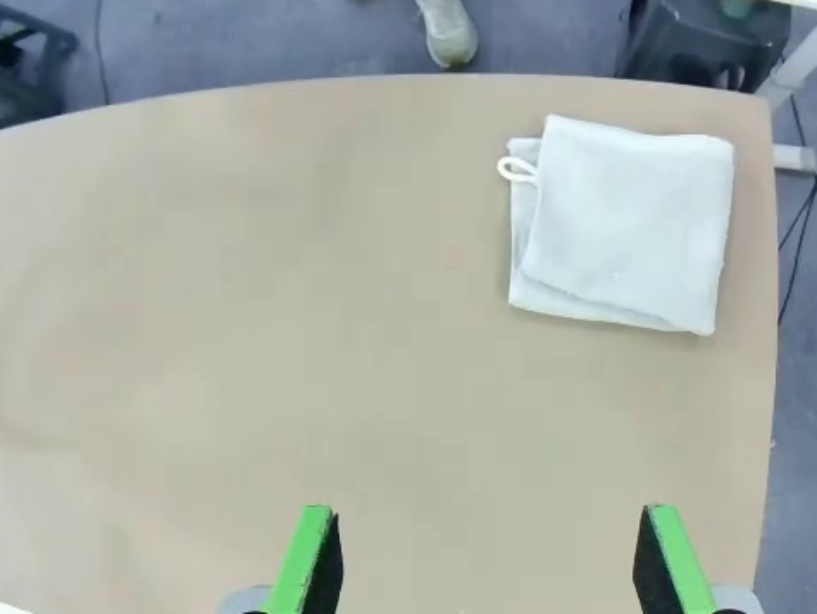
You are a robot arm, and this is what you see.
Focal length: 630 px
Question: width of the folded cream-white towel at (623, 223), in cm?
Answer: 18.9 centimeters.

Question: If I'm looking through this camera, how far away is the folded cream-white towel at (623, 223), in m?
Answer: 0.501 meters.

